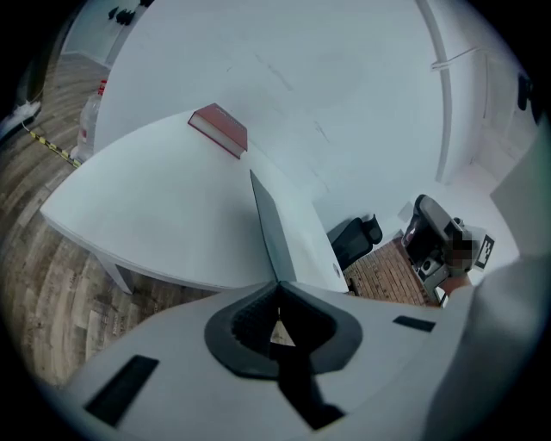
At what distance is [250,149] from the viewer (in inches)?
18.23

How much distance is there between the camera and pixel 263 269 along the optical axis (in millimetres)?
200

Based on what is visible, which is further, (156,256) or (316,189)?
(316,189)

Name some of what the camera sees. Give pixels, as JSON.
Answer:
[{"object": "cover", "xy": [269, 227]}]

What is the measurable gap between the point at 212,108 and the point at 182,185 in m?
0.335

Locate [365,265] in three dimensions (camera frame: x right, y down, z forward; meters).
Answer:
(1.125, 0.579, 1.393)

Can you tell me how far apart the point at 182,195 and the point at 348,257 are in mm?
1400

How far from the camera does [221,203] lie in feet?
0.673

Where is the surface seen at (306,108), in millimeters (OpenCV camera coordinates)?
(133, -472, 448)

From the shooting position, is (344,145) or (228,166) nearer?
(228,166)

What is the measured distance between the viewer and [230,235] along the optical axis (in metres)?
0.186

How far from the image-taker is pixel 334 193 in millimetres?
832

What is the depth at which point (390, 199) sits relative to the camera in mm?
962

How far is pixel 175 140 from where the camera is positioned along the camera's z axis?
0.181 meters

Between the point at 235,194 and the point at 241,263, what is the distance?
13.8cm

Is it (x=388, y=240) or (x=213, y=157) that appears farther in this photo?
(x=388, y=240)

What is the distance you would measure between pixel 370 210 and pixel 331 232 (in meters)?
0.423

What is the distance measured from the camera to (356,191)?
2.769ft
